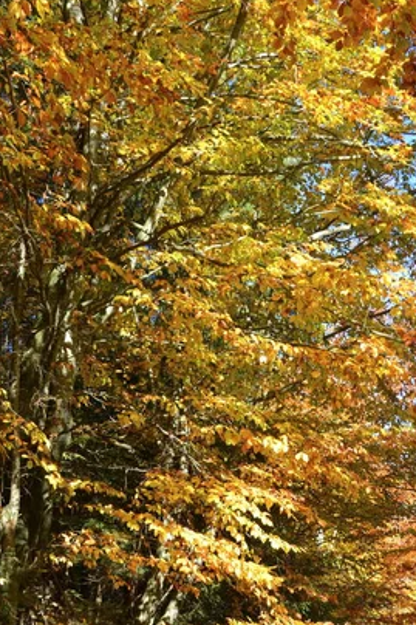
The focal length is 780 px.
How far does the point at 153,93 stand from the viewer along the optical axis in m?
6.47

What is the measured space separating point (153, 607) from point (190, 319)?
15.9ft

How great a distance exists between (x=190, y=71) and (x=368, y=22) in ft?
10.8

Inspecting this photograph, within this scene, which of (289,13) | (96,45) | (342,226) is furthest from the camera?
(342,226)

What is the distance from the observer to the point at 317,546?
36.8ft

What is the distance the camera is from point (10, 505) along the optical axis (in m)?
7.97

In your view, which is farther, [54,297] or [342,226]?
[342,226]

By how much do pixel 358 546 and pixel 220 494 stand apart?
531cm

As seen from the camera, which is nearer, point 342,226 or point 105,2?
point 105,2

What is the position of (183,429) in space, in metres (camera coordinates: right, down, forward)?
(-0.29, 1.35, 8.92)

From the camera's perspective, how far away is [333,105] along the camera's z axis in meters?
7.73

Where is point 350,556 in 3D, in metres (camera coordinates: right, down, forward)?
(2.20, 3.76, 11.71)

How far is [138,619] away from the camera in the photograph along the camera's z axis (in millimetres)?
10215

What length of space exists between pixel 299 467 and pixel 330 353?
4.44 feet

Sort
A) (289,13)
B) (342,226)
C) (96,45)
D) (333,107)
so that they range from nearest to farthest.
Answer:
(289,13) < (96,45) < (333,107) < (342,226)

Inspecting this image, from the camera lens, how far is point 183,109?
7372 millimetres

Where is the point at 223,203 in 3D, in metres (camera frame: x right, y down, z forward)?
(0.23, -1.57, 11.36)

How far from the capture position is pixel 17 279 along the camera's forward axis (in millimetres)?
8440

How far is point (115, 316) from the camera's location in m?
9.03

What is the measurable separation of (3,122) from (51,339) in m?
2.57

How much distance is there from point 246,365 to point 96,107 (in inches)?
124

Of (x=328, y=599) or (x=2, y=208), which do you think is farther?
(x=328, y=599)

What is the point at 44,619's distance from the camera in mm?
7700
